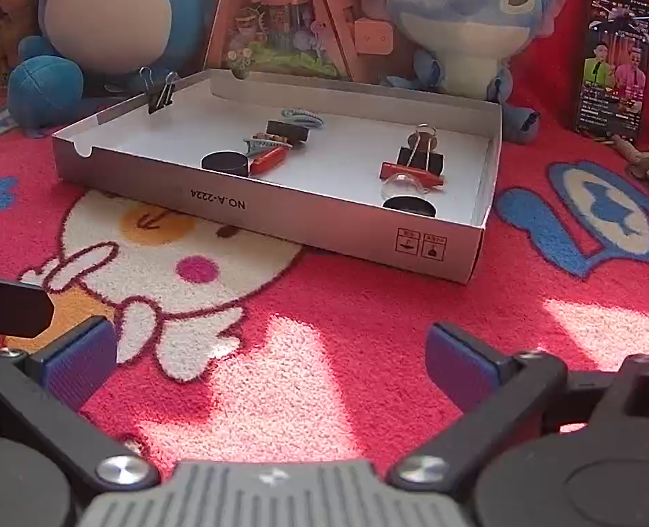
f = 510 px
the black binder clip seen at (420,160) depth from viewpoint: 37.1 cm.
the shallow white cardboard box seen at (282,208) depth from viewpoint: 28.6 cm.
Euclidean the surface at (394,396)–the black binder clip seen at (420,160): 21.2 cm.
